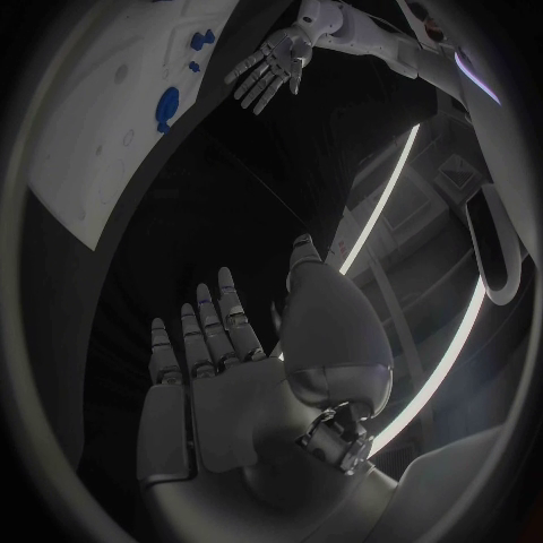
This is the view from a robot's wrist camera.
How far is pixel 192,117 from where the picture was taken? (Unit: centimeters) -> 34.6 cm
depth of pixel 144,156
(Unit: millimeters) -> 225 mm
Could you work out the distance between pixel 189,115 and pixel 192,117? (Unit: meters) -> 0.031 m
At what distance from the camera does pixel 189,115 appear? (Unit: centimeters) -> 32.2 cm
